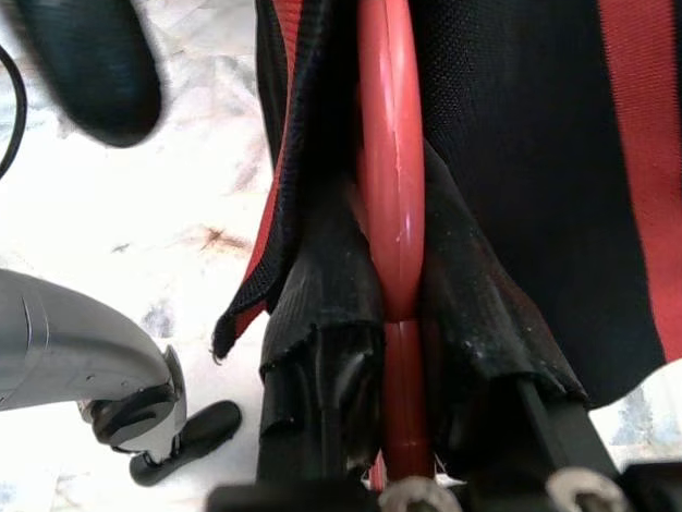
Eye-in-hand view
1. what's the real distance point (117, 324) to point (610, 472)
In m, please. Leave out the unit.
0.368
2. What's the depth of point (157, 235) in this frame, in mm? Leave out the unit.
917
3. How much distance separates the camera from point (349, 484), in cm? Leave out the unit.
6.2
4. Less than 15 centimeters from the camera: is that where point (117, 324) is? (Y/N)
N
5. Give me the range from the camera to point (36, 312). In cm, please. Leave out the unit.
28.0
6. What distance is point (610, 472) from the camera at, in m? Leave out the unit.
0.067
